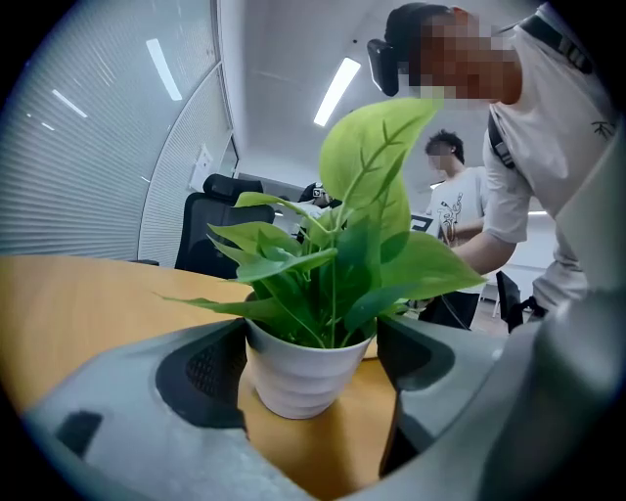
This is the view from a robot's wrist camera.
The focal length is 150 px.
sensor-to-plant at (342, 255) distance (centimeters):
8.4
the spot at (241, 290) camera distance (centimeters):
38.7
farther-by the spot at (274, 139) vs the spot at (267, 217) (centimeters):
203.7
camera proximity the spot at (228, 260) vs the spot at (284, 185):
spot at (228, 260)
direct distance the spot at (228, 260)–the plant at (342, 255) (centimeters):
81.4
